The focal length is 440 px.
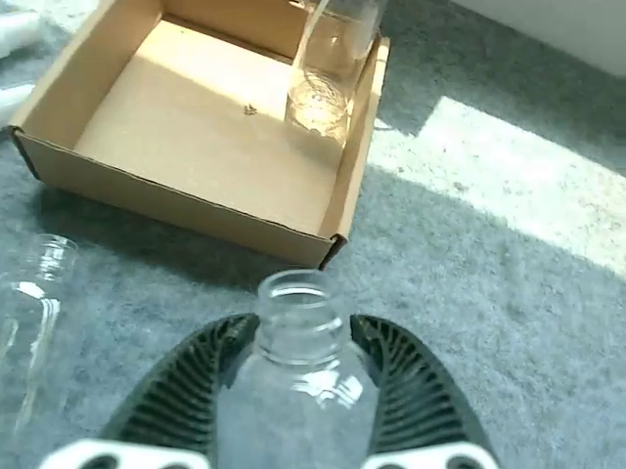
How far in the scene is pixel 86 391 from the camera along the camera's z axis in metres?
0.185

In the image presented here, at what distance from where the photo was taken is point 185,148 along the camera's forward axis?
0.250 meters

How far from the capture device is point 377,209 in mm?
264

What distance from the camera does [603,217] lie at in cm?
30.8

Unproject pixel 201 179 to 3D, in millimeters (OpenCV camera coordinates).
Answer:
(-67, -31, 244)

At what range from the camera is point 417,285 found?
246 mm

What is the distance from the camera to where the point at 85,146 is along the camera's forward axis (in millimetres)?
235

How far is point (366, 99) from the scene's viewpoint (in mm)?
256

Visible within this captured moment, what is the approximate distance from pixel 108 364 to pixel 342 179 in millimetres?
144

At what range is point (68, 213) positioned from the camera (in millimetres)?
218

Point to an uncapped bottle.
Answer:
(298,392)

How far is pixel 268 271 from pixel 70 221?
0.099 metres

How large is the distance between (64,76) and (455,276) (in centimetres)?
22.6

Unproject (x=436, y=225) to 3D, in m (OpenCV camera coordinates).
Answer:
(0.069, -0.006, 0.269)

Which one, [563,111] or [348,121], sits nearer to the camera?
[348,121]

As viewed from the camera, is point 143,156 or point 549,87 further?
point 549,87

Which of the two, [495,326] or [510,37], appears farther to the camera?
[510,37]

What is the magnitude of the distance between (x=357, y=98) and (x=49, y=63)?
7.23 inches
